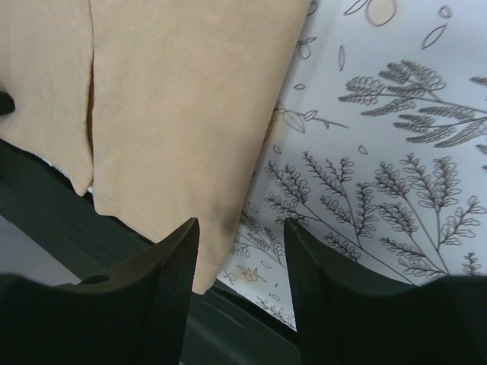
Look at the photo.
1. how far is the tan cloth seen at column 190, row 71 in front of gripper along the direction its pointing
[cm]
about 4.8 cm
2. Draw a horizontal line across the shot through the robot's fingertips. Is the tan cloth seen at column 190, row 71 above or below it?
above
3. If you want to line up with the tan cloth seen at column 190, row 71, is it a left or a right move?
left
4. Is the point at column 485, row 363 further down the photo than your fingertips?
yes
